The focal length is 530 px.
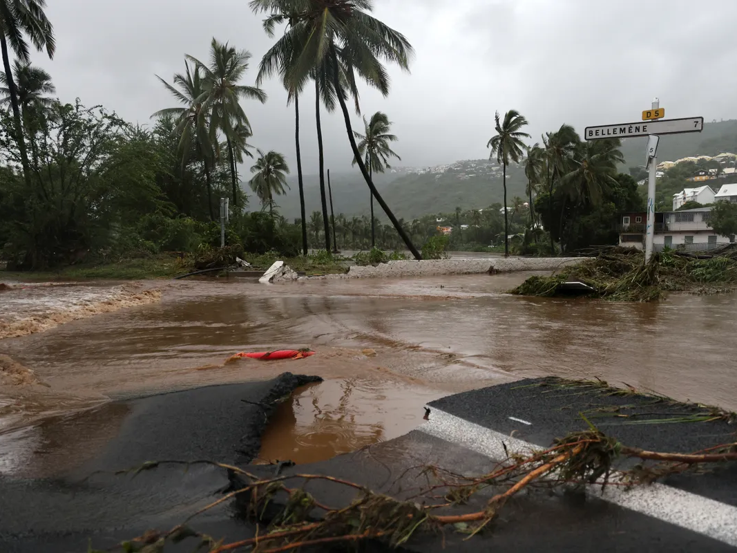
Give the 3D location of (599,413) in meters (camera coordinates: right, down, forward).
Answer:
(1.28, 0.75, 2.86)

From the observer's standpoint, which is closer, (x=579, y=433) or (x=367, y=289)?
(x=579, y=433)

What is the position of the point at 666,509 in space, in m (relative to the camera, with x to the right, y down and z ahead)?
(1.04, 0.81, 1.81)

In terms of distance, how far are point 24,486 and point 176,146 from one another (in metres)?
39.6

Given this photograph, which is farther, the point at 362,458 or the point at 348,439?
the point at 348,439

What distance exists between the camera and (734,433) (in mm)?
2292

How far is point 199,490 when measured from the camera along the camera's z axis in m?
2.22

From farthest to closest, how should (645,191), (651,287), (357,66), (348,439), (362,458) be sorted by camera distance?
(645,191) > (357,66) > (651,287) > (348,439) > (362,458)

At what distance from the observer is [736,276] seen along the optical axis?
13.2 meters

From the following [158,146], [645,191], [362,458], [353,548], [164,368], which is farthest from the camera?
[645,191]

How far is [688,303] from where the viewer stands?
9.83 m

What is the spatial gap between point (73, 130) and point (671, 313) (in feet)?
72.3

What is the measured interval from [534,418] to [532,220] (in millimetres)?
56508

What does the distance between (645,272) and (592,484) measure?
1014 cm

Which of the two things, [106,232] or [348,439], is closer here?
[348,439]

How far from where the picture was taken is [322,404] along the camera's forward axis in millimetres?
3735

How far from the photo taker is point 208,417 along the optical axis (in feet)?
10.2

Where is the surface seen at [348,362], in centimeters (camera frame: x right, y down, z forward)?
(-19, 82, 502)

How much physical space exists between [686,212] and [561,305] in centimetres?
4929

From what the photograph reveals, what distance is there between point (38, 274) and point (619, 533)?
72.2 ft

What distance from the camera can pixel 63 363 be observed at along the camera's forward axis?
5423 mm

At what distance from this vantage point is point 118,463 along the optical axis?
2.60 metres

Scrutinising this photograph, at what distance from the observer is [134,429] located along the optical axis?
3.05 metres
